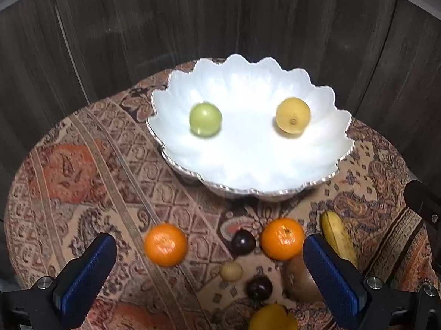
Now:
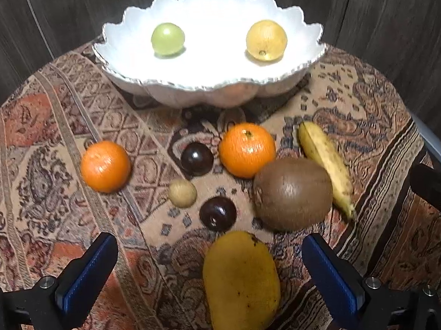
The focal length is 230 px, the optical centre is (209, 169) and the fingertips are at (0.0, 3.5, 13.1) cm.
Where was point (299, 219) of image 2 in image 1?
[317, 296]
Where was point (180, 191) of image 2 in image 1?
[232, 272]
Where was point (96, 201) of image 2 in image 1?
[155, 271]
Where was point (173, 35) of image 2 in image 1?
[211, 117]
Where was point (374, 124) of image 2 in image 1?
[382, 204]
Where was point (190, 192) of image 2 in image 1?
[239, 273]
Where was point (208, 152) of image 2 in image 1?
[251, 238]
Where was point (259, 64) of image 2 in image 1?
[286, 136]
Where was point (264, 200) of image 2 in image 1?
[295, 284]
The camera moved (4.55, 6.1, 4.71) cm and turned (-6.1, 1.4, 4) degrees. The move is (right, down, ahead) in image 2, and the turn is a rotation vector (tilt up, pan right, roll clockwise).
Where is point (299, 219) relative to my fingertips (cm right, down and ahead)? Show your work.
Same point in image 1: (317, 296)
Lens distortion: too large to triangulate
Depth by eye ≈ 14.4 cm
Right of the camera ≈ 6.0 cm
Down from the camera ≈ 3.3 cm
Offset = (right, down, depth) − fingertips = (6.0, 3.3, 14.4) − (0.0, 3.5, 13.1) = (6.0, -0.2, 1.3) cm
Between the fingers? no
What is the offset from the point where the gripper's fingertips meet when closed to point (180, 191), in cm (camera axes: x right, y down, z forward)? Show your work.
Same point in image 1: (232, 272)
Lens distortion: small
Corrected for the turn = (232, 272) rotated by (6.1, -1.4, -4) degrees = (232, 242)
Parallax in x = 232 − 180 = 52 px
Pixels from centre = 232 − 209 = 23 px
Depth = (focal length × move right − pixels from centre × move ahead) ÷ parallax = (230 × 4.55 − 23 × 4.71) ÷ 52 = (1046.5 − 108.33) ÷ 52 = 938.17 ÷ 52 = 18.0 cm
Right of the camera = (x − centre x) × depth ÷ focal length = (180 − 209) × 18.0 ÷ 230 = -2.3 cm
Down from the camera = (y − centre y) × depth ÷ focal length = (191 − 169) × 18.0 ÷ 230 = 1.7 cm
Offset = (right, down, depth) − fingertips = (-2.3, 1.7, 18.0) − (0.0, 3.5, 13.1) = (-2.3, -1.8, 4.9) cm
Between the fingers? no
